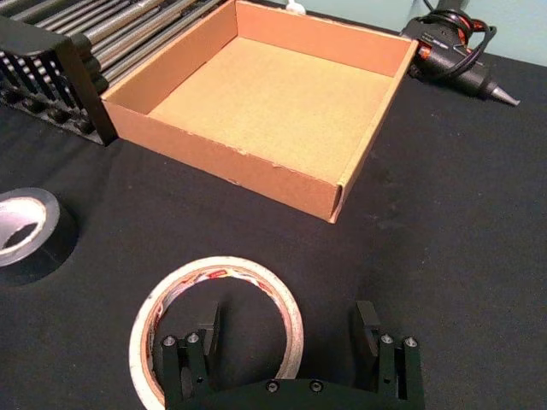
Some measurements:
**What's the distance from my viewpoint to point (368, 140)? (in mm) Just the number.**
226

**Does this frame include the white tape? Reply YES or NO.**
YES

